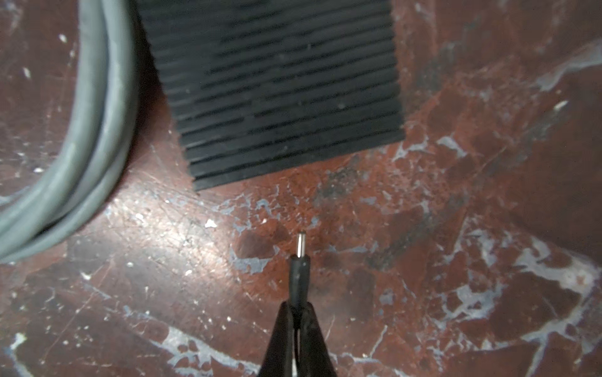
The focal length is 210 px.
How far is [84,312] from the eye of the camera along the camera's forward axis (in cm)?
10.0

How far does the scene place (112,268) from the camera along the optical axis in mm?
96

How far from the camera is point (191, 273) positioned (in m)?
0.099

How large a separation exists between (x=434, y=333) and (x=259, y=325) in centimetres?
9.4

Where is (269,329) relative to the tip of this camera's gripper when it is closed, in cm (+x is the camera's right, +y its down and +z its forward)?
(-1.1, 1.6, 1.3)

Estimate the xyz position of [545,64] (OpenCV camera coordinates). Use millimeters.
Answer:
(104, -49, 88)

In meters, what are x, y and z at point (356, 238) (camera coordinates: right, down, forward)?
(0.030, 0.021, 0.100)

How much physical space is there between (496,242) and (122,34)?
0.168 meters

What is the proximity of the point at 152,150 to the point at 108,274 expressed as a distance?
0.059 meters

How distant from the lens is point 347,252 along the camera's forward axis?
0.101 meters

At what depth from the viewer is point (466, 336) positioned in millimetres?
116

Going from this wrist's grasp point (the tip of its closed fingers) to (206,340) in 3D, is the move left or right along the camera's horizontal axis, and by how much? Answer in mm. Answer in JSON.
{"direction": "left", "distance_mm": 43}

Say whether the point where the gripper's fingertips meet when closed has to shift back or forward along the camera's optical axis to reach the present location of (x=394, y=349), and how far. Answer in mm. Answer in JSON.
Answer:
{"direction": "forward", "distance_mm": 21}

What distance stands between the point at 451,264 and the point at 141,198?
0.148 m

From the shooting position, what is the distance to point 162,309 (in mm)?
102

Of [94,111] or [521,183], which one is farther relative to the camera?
[521,183]

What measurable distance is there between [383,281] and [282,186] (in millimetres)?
68

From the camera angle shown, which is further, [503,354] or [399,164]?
[503,354]

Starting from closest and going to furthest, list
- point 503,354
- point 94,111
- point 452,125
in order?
point 94,111, point 452,125, point 503,354

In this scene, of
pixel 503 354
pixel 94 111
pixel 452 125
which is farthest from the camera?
pixel 503 354

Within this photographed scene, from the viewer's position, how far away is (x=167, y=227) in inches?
3.68

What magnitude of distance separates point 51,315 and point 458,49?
211 millimetres

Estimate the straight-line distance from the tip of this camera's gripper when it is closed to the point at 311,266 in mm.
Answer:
20

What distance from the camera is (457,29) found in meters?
0.083

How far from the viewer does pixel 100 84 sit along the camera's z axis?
0.210 feet

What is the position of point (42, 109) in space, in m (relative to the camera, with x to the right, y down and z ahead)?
(-0.096, -0.029, 0.081)

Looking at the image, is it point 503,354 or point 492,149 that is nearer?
point 492,149
